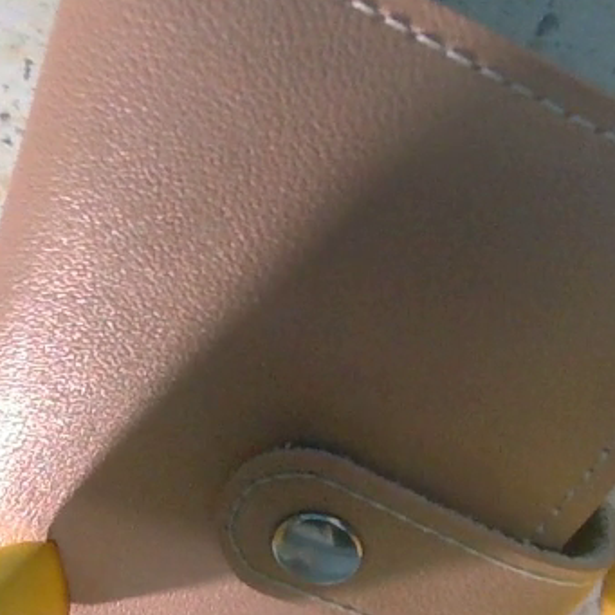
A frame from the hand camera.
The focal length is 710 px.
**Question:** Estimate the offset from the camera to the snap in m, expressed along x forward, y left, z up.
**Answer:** [0.076, 0.001, -0.025]

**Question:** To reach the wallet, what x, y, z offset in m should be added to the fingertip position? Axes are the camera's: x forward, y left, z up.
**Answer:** [-0.025, -0.002, 0.037]

